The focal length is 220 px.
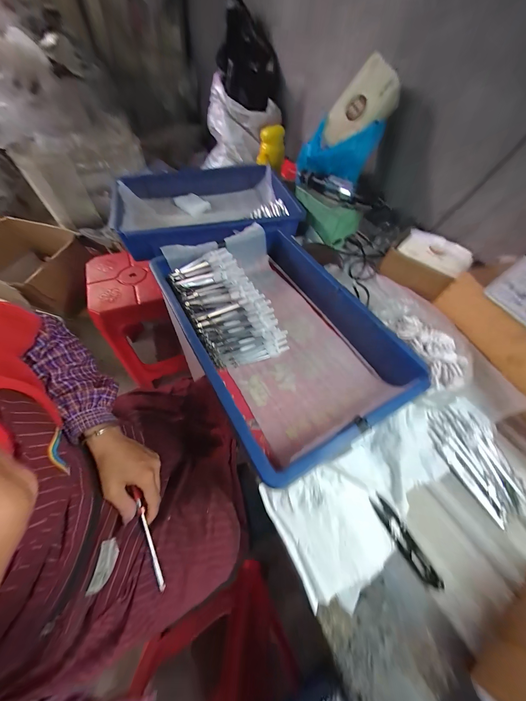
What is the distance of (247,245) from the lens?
1.511ft

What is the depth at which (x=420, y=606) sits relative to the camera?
245 mm

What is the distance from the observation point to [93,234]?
0.866 m

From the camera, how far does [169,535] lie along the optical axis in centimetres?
31.8

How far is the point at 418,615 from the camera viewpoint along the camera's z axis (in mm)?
242

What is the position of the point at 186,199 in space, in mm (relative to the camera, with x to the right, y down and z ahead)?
(-206, -408, 601)

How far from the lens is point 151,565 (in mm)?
305

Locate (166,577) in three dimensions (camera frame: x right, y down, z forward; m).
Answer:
(-0.131, 0.308, 0.302)

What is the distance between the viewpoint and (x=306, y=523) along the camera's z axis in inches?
10.76

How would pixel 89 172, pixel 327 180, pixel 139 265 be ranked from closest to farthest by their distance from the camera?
pixel 327 180 < pixel 139 265 < pixel 89 172

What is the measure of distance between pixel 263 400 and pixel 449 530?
286 millimetres

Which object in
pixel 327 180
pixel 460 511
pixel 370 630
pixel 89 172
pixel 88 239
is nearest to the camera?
pixel 370 630

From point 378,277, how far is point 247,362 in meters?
0.369

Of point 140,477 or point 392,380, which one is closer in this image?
point 140,477

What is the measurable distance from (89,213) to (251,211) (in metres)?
0.784

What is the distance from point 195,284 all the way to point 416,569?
0.486 metres

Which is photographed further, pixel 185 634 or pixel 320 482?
pixel 185 634

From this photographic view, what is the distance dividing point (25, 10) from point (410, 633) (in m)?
1.853

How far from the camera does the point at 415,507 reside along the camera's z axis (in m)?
0.288

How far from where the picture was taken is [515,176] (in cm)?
38.1

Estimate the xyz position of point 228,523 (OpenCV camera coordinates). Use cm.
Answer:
(-4.9, 24.5, 31.5)

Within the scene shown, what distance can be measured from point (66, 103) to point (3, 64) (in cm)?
16.7

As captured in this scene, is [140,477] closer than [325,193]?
Yes
